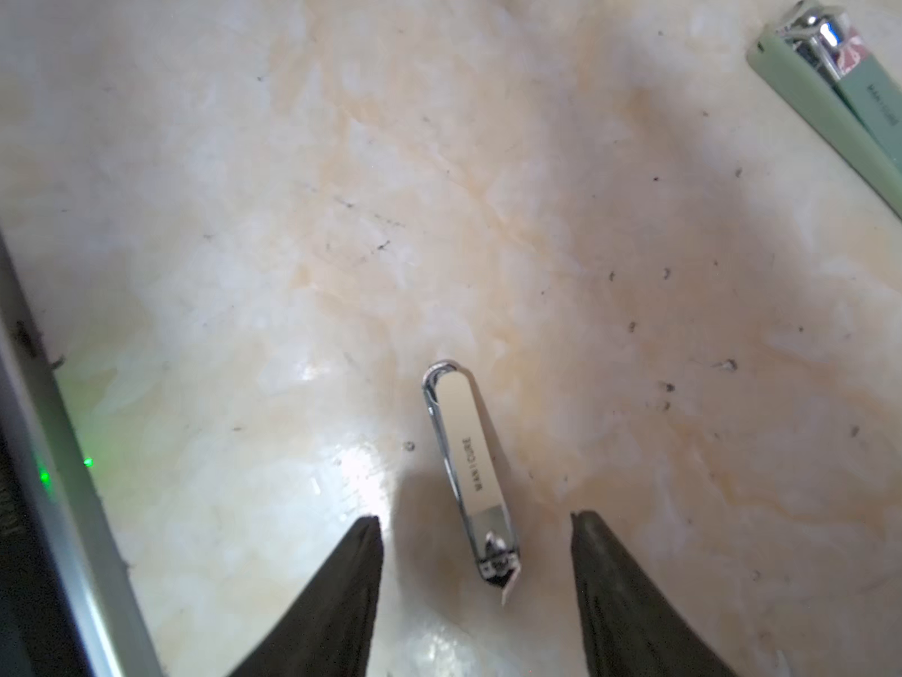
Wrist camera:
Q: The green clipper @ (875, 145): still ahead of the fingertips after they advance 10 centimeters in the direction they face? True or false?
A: False
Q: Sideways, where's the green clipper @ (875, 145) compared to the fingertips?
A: Right by 12.1 centimeters
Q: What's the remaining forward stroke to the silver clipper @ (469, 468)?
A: Roughly 2.0 centimeters
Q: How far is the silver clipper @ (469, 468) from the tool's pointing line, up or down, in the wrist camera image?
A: Up by 0.6 centimeters
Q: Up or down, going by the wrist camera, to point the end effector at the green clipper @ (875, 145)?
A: Up
